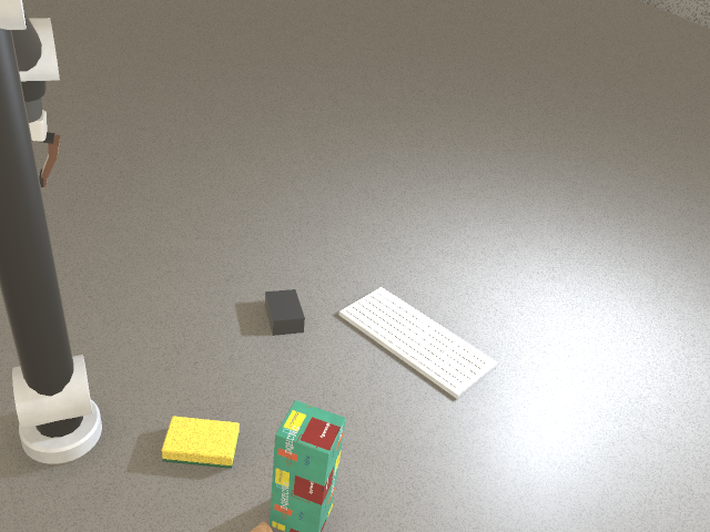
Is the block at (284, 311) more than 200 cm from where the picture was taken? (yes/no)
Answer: No.
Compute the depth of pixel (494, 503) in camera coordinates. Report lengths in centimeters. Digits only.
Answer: 106.8
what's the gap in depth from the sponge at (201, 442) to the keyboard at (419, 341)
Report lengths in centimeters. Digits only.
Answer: 27.1
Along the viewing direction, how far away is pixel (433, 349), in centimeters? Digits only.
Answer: 132.0
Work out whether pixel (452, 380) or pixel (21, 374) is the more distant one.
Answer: pixel (452, 380)
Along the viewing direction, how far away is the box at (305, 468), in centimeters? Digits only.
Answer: 88.7
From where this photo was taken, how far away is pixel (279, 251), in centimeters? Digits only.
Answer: 155.4
